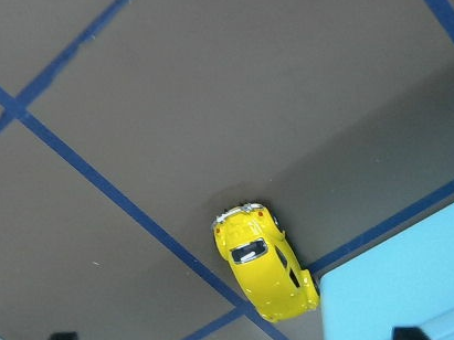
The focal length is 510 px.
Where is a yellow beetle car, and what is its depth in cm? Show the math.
Location: (250, 240)
Opposite edges: (237, 280), (289, 248)
Span in pixels = √((289 - 237)² + (280 - 248)²) = 61 px
Actual span ≈ 4.3 cm
Depth = focal length · actual span / span in pixels = 510 · 4.3 / 61 = 36.0 cm
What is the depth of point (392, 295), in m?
0.331
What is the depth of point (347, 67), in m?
0.315
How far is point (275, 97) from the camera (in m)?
0.328
